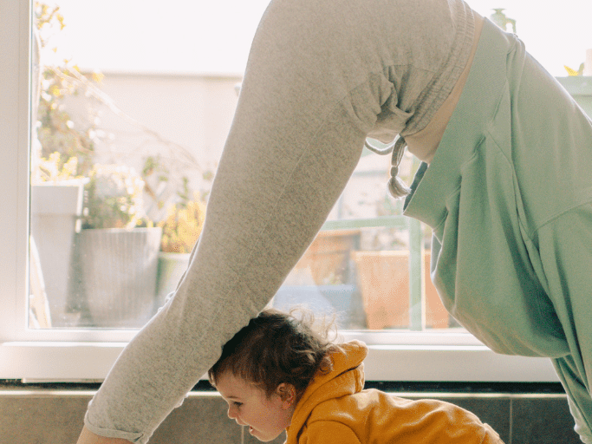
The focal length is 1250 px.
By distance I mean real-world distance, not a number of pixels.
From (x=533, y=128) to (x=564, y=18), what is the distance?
1.68m

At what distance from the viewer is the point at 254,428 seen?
201 centimetres

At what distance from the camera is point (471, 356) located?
3079 mm

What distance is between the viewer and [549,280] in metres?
1.67

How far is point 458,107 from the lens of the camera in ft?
5.68

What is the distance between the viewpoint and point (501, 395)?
9.88ft

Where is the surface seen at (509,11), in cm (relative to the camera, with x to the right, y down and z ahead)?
(57, -56, 330)

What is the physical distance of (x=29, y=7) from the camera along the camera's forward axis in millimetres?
3218

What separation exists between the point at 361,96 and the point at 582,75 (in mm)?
1716

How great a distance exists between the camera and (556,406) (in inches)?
116

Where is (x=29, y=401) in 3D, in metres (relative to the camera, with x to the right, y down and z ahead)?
(-0.61, 0.42, 2.99)

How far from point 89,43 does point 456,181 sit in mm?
1775

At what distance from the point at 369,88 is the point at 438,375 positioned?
1.49 metres

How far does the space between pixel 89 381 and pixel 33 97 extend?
28.8 inches

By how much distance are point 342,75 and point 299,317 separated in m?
0.46

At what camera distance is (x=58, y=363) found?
121 inches

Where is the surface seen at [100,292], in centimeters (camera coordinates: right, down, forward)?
(-49, 18, 326)

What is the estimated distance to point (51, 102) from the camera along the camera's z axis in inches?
129
